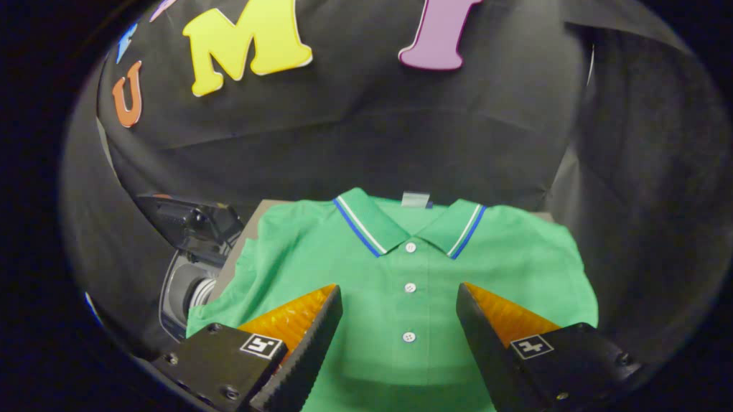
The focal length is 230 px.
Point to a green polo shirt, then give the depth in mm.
(398, 281), 165 mm

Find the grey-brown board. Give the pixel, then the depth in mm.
(254, 220), 235 mm

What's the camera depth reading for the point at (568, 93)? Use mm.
289 mm.

